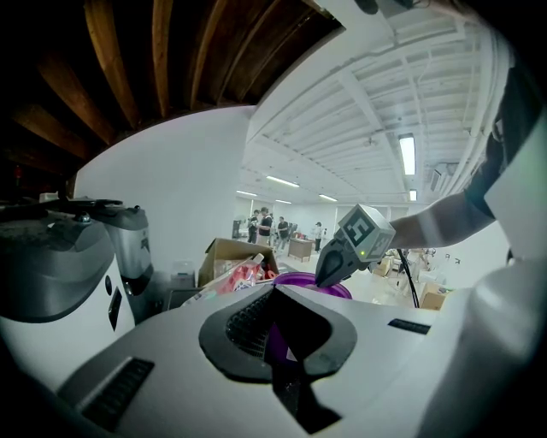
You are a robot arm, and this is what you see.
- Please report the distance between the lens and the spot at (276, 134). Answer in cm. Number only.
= 204
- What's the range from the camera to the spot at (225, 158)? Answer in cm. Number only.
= 126
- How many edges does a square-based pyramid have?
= Eight edges
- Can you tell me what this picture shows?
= It is a fisheye view from a gripper in a large white room with a beamed ceiling, showing a cardboard box, a purple container, a cube-shaped device with a black-and-white marker, and people standing in the background.
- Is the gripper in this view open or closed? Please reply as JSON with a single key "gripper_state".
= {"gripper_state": "open"}
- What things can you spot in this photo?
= I can see a cardboard box, a purple container, a cube with a black-and-white marker, an arm, ceiling lights, wooden beams, white walls and several people.
